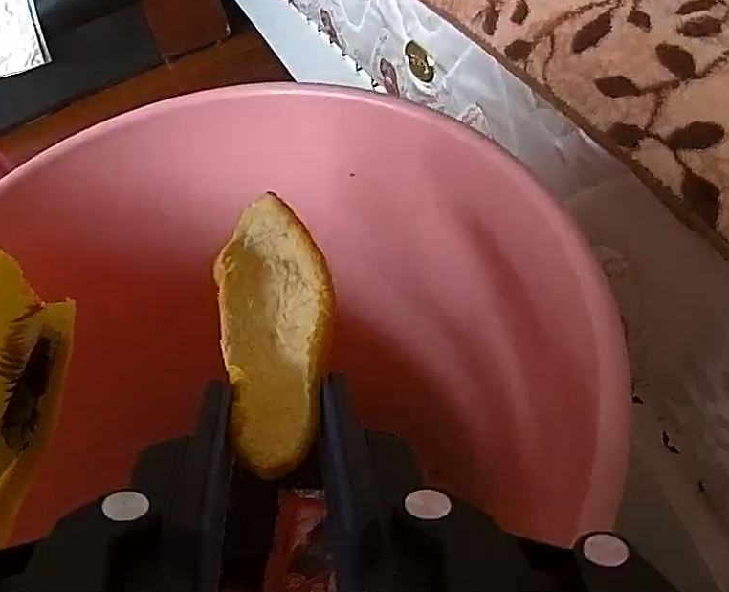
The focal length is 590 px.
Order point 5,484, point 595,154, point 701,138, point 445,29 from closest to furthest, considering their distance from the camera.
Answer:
point 5,484
point 701,138
point 595,154
point 445,29

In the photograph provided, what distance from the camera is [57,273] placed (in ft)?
0.67

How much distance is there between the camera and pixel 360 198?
0.21 meters

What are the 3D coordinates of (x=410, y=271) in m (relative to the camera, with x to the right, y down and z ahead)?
(0.017, -0.009, 0.216)

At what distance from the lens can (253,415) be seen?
4.61 inches

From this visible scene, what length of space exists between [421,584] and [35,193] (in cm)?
19.3

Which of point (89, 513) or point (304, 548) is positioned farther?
point (304, 548)

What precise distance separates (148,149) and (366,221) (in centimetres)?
8.6

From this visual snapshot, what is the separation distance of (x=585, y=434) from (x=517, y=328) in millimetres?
59

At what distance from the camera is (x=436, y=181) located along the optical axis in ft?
0.61

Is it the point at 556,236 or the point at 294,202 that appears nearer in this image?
the point at 556,236

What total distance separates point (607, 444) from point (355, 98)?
0.13m

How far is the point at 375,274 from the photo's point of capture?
0.752 feet

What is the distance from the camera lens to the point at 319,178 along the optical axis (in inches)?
8.40

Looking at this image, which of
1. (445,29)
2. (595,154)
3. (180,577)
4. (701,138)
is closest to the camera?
(180,577)

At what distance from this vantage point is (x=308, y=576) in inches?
9.35

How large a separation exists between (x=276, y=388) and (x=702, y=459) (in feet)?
0.91

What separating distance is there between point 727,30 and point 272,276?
0.23 m

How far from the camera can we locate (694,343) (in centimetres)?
25.6

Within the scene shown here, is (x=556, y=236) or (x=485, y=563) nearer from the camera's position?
(x=485, y=563)

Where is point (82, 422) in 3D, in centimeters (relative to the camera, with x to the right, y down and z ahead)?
(-11.8, 5.6, 22.7)

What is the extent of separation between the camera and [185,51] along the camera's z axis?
1273 millimetres

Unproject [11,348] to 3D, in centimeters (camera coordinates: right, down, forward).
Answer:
(-8.7, 1.5, 12.8)
